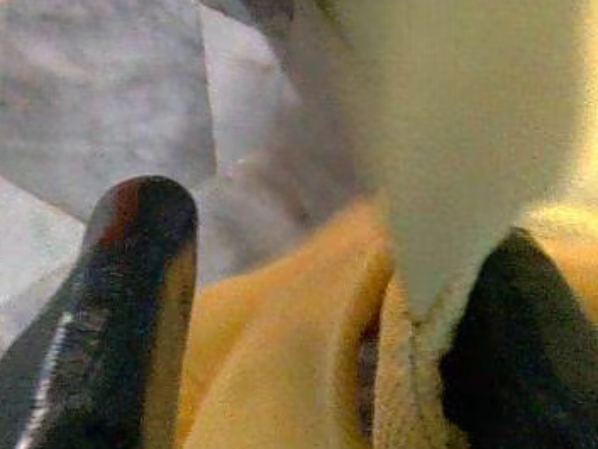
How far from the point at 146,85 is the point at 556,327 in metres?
0.98

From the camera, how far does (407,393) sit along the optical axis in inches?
2.62

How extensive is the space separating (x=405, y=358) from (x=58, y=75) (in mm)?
971

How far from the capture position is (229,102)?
40.55 inches

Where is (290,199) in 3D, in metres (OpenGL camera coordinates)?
(-0.013, 0.037, -0.994)

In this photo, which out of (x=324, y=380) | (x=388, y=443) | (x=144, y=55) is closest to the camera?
(x=388, y=443)

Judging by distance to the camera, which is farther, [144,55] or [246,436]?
[144,55]

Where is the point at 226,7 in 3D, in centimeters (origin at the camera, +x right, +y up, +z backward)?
(-12.0, 35.8, -111.7)

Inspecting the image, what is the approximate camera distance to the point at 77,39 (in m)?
0.98

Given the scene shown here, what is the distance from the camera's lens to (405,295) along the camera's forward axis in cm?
7.0

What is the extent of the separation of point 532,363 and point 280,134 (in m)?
0.98

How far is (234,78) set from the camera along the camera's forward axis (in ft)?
3.46

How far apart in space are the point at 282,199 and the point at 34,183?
0.34 metres

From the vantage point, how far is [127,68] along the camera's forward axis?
0.99m

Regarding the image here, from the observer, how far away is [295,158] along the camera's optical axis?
102.7 centimetres

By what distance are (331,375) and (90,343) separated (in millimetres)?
38

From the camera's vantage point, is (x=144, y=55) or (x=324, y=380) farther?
(x=144, y=55)

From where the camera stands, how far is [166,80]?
100.9 cm

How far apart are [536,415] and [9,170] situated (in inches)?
35.20

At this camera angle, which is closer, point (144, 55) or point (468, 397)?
point (468, 397)

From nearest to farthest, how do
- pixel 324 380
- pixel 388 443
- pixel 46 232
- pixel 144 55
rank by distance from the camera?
pixel 388 443
pixel 324 380
pixel 46 232
pixel 144 55

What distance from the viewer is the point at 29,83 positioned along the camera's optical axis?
924 mm

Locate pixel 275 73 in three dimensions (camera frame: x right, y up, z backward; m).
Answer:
(-0.038, 0.240, -1.087)
